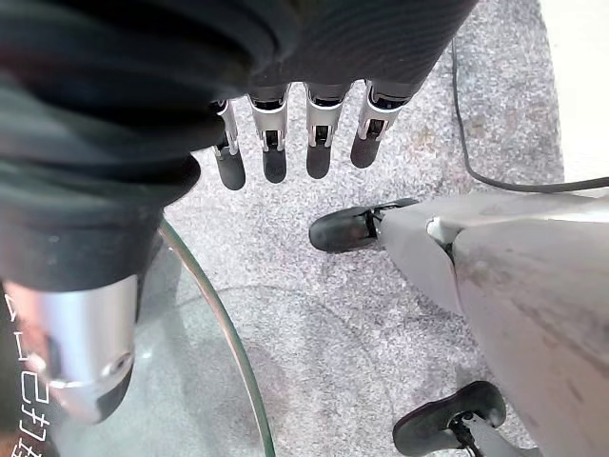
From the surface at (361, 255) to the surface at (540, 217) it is 42 centimeters.
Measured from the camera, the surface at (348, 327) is 56 centimeters away.
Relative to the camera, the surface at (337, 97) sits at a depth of 13 centimeters.
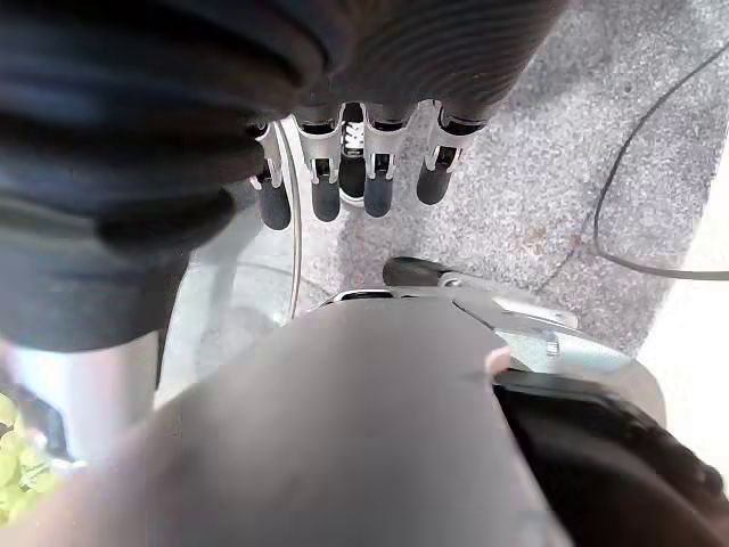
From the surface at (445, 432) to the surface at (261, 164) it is 7 centimeters.
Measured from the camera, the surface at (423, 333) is 12 centimeters away.
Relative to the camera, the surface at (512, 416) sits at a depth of 9 centimeters.
